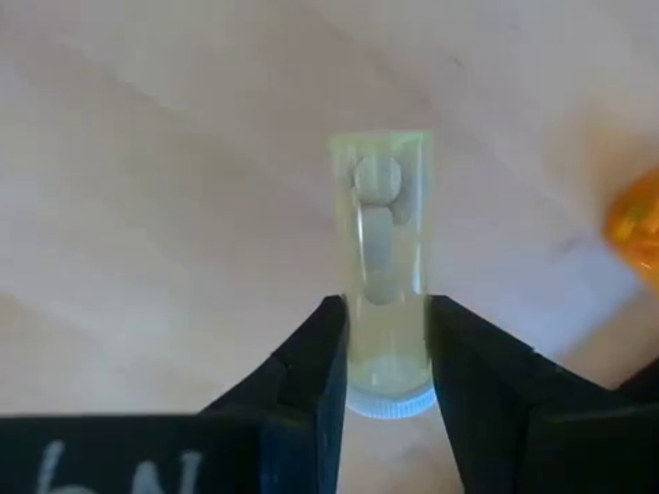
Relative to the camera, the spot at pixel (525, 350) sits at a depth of 3.0 in.
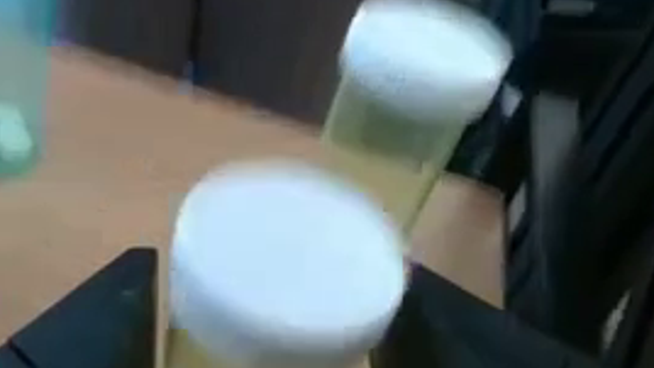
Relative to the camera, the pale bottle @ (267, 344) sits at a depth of 3.2 in.
